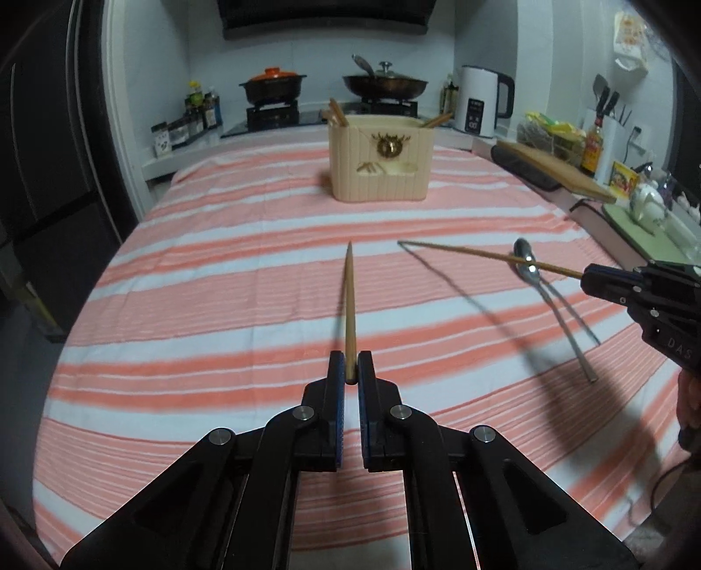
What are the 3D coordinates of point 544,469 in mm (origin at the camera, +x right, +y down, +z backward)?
(144, 132, -124)

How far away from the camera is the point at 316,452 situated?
6.4cm

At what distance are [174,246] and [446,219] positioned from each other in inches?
15.31

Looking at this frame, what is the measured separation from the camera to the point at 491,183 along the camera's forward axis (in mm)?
482

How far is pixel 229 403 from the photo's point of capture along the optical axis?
17.4 cm

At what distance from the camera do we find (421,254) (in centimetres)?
30.1

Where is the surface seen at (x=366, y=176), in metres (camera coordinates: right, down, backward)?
(0.027, -0.164, -0.370)

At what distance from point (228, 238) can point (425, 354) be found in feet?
0.912

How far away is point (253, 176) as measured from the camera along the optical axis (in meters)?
0.497

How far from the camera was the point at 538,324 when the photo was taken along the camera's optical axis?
0.731 ft

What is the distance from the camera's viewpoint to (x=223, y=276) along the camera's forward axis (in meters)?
0.275

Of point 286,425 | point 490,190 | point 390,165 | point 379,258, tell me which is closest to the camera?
point 286,425

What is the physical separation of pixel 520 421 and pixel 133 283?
0.435 metres

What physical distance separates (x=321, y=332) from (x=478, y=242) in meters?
0.237

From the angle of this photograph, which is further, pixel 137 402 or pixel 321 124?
pixel 321 124

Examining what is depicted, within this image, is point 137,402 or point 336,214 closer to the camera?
point 137,402

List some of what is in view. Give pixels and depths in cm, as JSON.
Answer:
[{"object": "pink-and-white striped cloth", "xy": [219, 271], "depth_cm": 28.1}, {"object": "beige ribbed utensil holder", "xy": [379, 160], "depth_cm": 35.4}]

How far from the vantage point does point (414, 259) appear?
29.4 centimetres
